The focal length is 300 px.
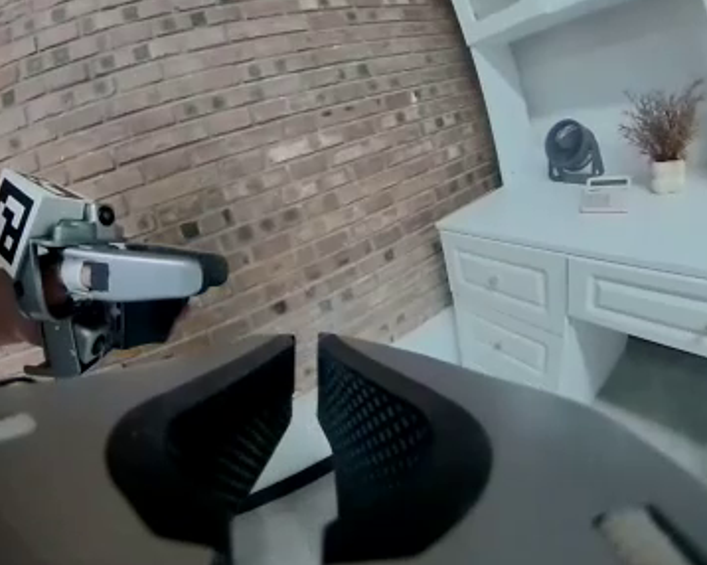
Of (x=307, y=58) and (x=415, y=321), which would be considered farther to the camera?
(x=415, y=321)

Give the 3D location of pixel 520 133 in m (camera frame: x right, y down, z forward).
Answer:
(0.652, -0.520, 0.975)

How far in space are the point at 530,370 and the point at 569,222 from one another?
1.384 feet

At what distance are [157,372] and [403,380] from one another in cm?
7.3

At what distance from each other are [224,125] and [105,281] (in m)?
0.634

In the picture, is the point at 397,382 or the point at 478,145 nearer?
the point at 397,382

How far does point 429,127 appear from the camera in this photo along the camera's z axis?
925 mm

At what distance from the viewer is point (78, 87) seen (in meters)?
0.420

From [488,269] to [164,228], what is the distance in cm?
84.0

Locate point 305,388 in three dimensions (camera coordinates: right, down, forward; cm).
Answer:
(-14.9, 34.6, 97.9)

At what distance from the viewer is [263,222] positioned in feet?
2.473

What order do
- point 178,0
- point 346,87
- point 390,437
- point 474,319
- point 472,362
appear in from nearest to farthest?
point 390,437
point 178,0
point 346,87
point 474,319
point 472,362

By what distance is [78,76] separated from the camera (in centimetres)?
40.8

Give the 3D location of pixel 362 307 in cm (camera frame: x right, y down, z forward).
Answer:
(2.9, 8.0, 99.0)

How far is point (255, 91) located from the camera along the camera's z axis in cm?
63.2

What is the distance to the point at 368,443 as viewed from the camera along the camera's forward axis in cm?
9.2

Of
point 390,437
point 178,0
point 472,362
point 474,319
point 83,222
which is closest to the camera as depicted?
point 390,437

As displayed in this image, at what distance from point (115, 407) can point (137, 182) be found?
72.7 centimetres

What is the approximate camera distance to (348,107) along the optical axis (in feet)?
2.514

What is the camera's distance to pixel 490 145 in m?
1.099

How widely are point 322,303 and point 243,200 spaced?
1.269 ft

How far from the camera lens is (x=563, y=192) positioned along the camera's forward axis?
0.785 m

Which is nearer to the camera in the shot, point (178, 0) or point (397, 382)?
point (397, 382)
